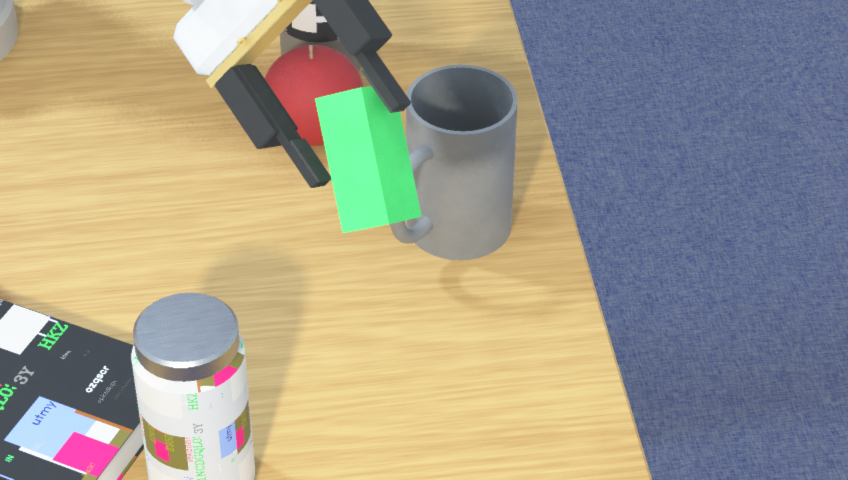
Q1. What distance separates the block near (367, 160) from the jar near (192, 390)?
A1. 0.6 ft

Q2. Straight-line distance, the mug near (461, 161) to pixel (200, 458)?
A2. 0.9 ft

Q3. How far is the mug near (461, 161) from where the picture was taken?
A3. 4.0 ft

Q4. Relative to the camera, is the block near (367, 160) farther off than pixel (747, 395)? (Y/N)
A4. N

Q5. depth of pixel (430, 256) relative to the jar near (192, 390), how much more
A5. 0.8 ft

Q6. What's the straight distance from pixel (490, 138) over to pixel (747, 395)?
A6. 4.1 ft

